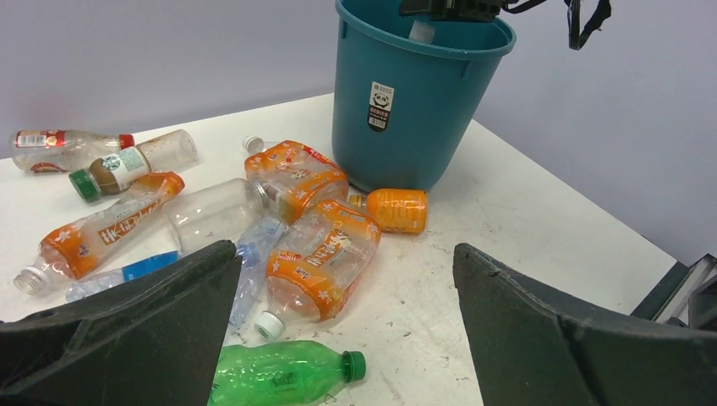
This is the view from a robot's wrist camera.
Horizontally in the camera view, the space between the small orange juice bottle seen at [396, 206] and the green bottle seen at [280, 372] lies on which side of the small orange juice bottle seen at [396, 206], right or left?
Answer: Left
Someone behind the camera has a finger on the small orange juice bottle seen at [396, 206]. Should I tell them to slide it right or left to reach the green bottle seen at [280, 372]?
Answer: Left
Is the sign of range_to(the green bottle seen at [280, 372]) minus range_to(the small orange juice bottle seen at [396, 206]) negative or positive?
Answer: Negative
